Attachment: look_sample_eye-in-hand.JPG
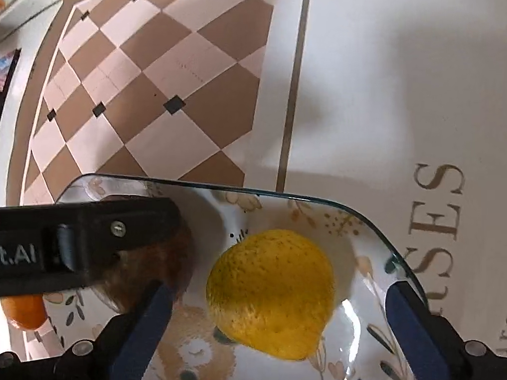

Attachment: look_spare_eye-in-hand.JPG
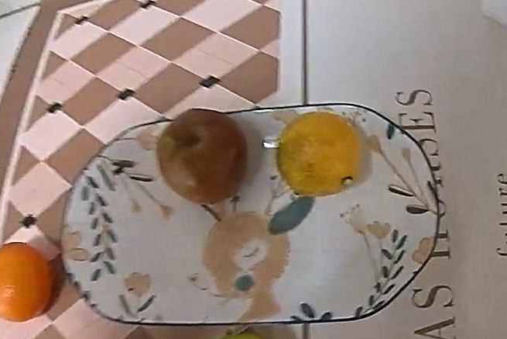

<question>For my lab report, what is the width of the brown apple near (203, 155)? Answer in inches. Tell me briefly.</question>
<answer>I'd estimate 2.5 inches.</answer>
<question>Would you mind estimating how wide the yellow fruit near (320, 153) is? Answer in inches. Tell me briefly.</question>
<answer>2.2 inches, roughly.</answer>
